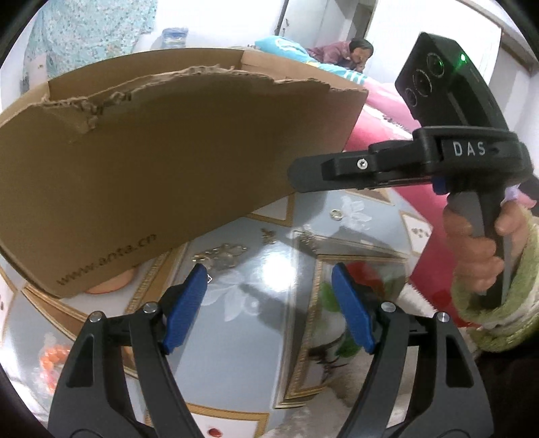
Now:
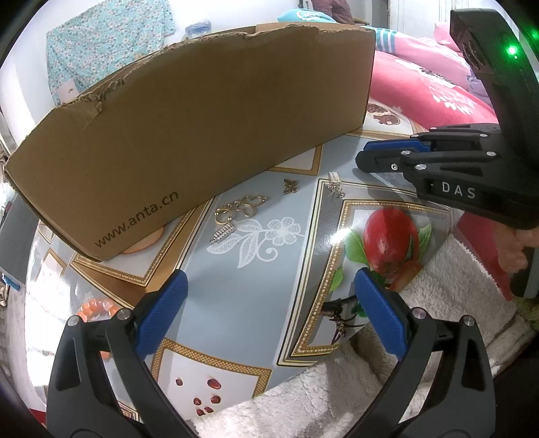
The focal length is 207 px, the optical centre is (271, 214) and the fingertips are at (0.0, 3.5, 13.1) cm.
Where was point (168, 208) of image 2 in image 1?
[143, 250]
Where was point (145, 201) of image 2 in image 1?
[120, 241]
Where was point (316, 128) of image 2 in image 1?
[296, 179]
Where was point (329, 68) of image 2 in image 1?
[325, 125]
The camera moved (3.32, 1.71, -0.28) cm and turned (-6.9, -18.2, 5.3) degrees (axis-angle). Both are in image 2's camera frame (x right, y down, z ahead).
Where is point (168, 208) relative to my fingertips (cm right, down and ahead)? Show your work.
In image 1: (143, 250)
Lens distortion: too large to triangulate
Depth by eye ≈ 13.4 cm
Right of the camera ≈ -7.3 cm
Down from the camera ≈ -0.5 cm
Offset = (right, down, depth) − fingertips = (-7.3, -0.5, 13.4) − (0.0, 3.5, 13.1) = (-7.3, -4.0, 0.3) cm
Between the fingers? no
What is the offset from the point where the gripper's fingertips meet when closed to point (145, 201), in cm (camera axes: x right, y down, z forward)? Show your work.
In image 1: (120, 241)
Lens distortion: significant, but it mostly cancels in the depth
Corrected for the turn = (120, 241) rotated by (6.9, 18.2, -5.3) degrees = (206, 222)
Parallax in x = 206 − 145 = 61 px
Pixels from centre = 206 − 271 = -65 px
Depth = (focal length × move right − pixels from centre × move ahead) / parallax = (207 × 3.32 − (-65) × (-0.28)) / 61 = (687.24 − 18.2) / 61 = 669.04 / 61 = 11.0 cm
Right of the camera ≈ -7.8 cm
Down from the camera ≈ -0.8 cm
Offset = (right, down, depth) − fingertips = (-7.8, -0.8, 11.0) − (0.0, 3.5, 13.1) = (-7.8, -4.3, -2.1) cm
Between the fingers? no
